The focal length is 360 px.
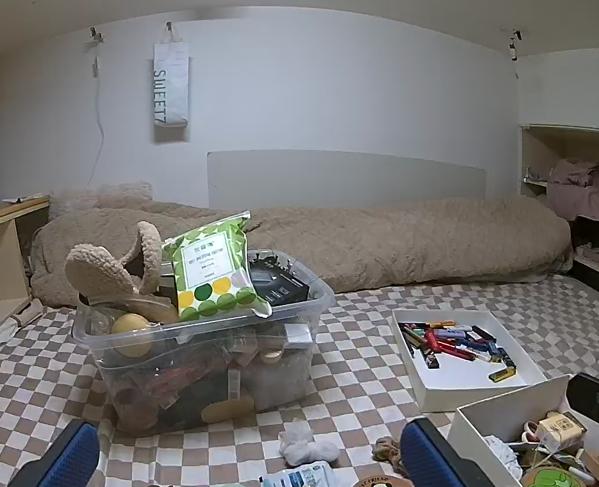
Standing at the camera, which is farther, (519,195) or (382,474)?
(519,195)

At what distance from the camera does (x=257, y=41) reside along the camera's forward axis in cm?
114.5

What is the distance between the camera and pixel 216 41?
1.11m

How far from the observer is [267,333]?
50.7 cm

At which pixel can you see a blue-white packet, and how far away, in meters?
[300,483], 0.363 meters

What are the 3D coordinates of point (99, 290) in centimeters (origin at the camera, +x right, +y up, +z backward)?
(-26.2, -5.4, -42.0)

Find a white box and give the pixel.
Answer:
[479, 432]

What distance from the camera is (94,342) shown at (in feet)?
1.26

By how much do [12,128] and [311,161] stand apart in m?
1.15

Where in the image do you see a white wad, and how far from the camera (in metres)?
[307, 446], 0.418 metres

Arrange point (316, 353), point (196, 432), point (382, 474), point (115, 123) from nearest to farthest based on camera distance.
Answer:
point (382, 474), point (196, 432), point (316, 353), point (115, 123)

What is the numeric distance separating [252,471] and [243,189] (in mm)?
988

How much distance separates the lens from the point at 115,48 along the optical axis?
1040mm

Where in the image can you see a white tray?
(455, 380)

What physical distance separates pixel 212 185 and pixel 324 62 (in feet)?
2.04

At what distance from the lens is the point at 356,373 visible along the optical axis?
25.36 inches

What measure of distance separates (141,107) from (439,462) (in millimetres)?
1305

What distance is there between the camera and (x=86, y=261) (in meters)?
0.40

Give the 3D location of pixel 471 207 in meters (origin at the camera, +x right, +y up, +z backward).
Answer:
(0.658, 0.164, -1.271)

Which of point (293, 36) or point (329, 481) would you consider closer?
point (329, 481)

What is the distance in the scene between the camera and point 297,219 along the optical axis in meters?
1.15

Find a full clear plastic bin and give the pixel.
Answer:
(203, 350)
